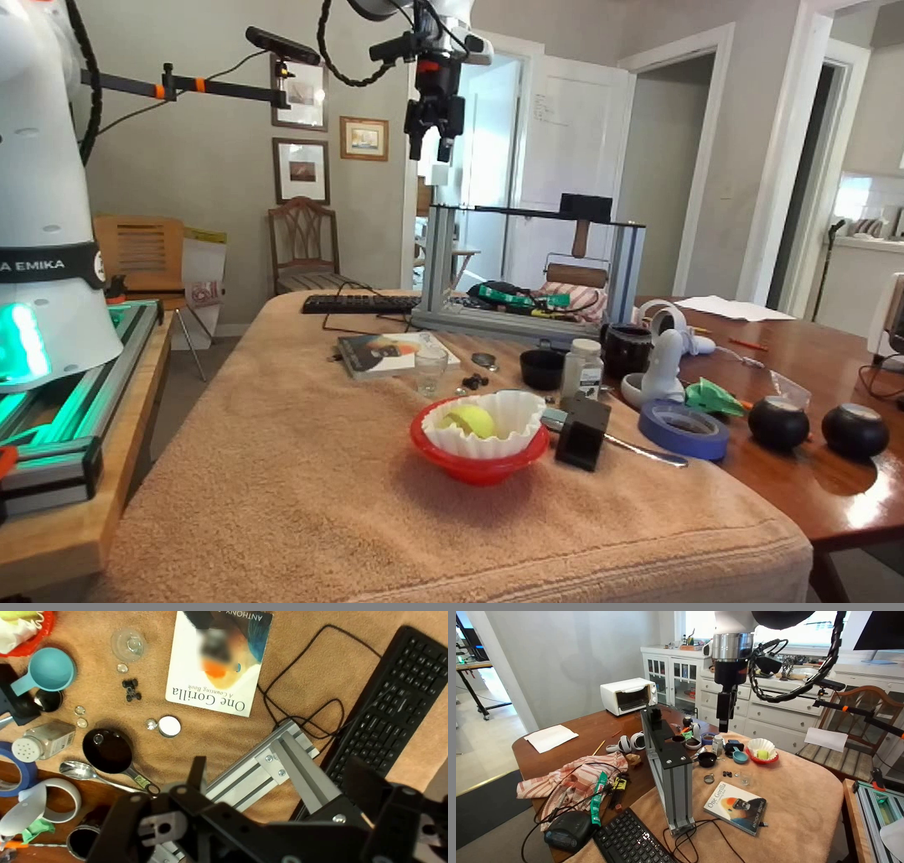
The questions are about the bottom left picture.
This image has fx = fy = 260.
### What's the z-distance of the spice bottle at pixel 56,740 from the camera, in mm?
434mm

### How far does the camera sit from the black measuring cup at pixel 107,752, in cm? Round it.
51cm

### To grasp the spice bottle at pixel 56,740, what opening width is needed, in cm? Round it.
6cm

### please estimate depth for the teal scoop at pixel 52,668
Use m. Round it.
0.45m

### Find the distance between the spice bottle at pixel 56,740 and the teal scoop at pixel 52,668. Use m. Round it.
0.13m

